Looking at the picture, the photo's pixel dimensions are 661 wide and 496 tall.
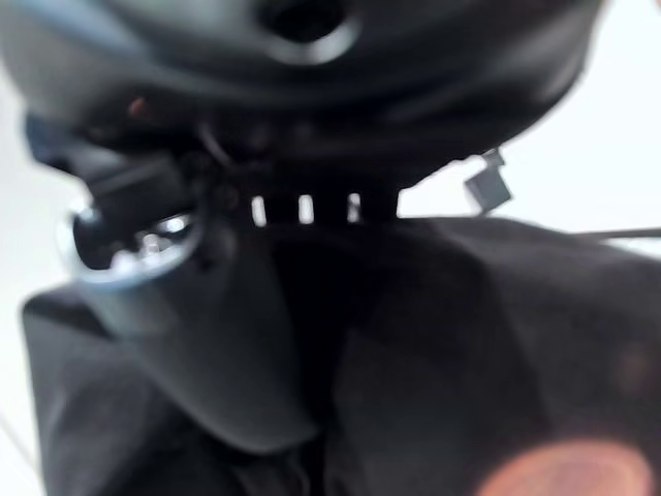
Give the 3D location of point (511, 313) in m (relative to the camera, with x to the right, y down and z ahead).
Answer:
(0.044, 0.013, 0.075)

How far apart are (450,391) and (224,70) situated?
0.07 meters

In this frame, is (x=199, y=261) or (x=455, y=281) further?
(x=455, y=281)

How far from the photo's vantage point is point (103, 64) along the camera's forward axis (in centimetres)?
4.2

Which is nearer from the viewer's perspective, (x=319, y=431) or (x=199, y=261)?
(x=199, y=261)

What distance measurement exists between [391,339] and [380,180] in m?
0.04

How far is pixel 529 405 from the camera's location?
0.221 feet

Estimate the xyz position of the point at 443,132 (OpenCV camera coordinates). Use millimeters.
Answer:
(21, -23, 57)

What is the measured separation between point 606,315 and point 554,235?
0.096ft

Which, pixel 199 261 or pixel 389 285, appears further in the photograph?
pixel 389 285

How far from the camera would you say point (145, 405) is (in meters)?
0.07

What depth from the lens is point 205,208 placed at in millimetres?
55

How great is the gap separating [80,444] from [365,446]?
0.07 m

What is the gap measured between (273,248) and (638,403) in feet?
0.28

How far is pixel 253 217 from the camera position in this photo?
6.6 centimetres

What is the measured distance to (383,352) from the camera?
7.5 centimetres

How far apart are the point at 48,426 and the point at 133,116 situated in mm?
81

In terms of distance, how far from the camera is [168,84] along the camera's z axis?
0.146 ft

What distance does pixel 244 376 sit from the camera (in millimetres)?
66

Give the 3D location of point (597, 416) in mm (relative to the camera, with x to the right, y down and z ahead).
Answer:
(56, 33, 64)

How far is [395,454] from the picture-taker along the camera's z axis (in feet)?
0.23
